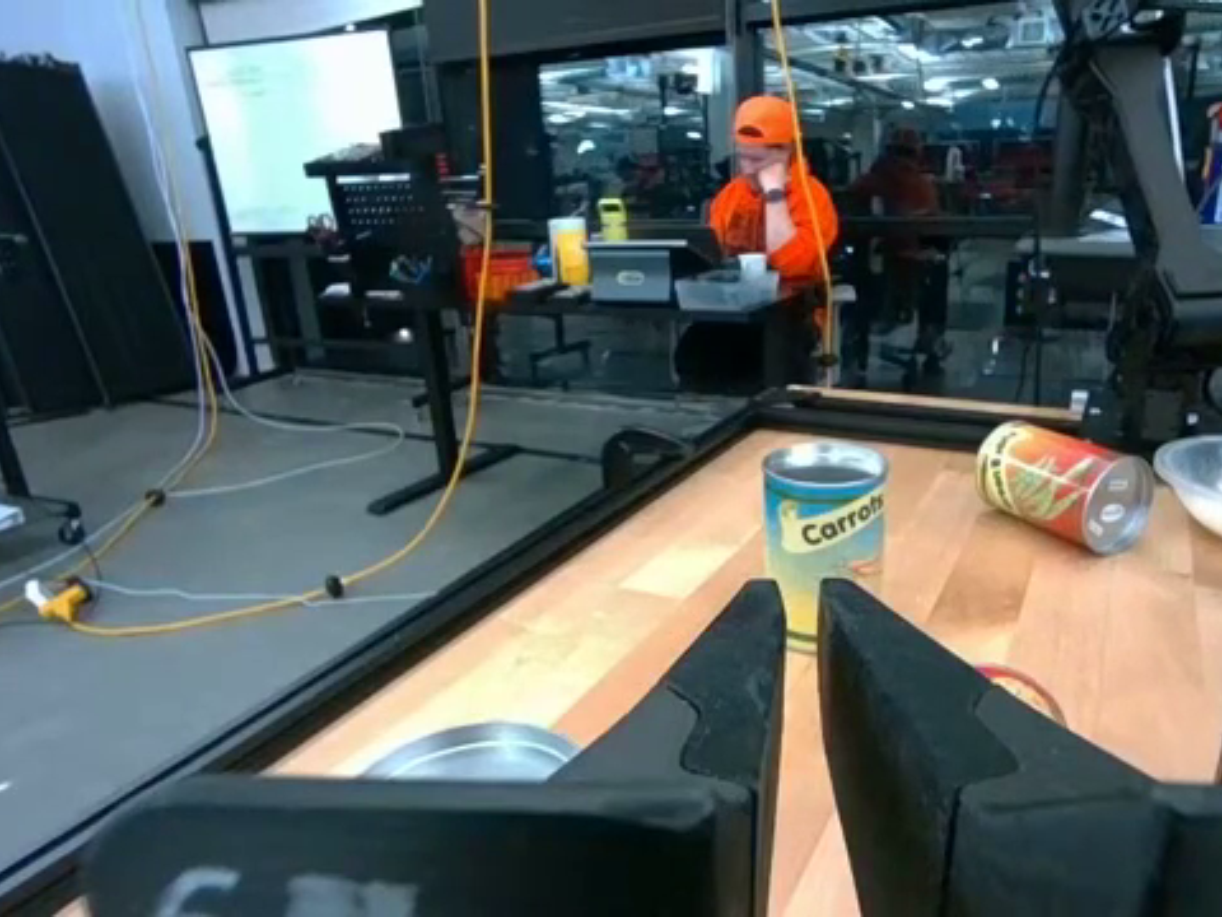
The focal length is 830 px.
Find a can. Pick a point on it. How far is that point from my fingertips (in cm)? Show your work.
Where the fingertips would meet: at (794, 610), depth ~ 11.0 cm
Can: at (1052, 480), depth ~ 55.8 cm
Ahead = object depth - fingertip depth = 55.8 - 11.0 = 44.8 cm
Right of the fingertips ~ 21.7 cm
Down from the fingertips ~ -1.0 cm
Distance = sqrt(ahead**2 + right**2 + down**2) = sqrt(44.8**2 + 21.7**2 + (-1.0)**2) = 49.8 cm
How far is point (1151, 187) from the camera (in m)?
0.665
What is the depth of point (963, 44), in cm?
324.7
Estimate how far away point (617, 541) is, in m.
0.589
